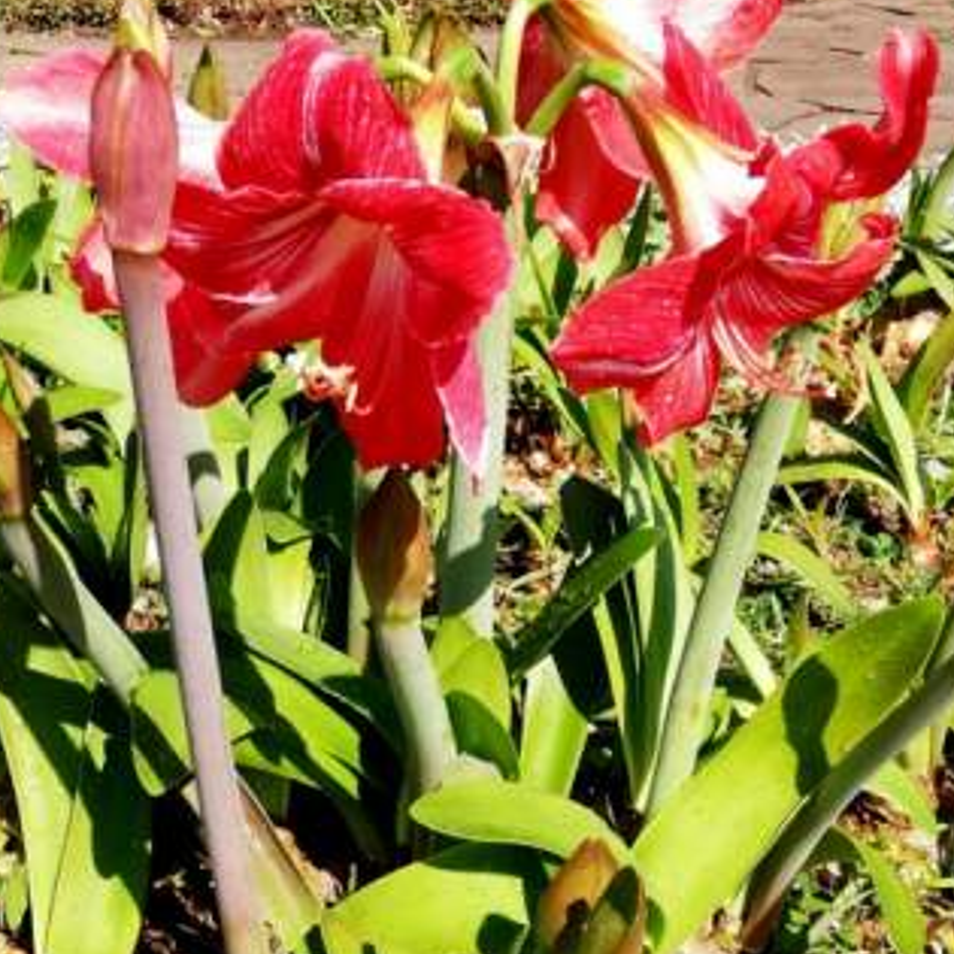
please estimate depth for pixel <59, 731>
approximately 1.281 m

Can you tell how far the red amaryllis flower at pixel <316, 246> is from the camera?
approximately 0.888 m

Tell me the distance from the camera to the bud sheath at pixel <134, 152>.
approximately 0.834 m

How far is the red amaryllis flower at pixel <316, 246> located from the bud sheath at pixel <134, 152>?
approximately 0.089 m

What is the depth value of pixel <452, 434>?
approximately 0.908 m

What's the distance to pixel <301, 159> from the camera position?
approximately 0.840 m

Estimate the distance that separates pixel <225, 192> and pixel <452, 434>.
approximately 0.129 m

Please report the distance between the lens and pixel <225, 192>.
approximately 0.864 m

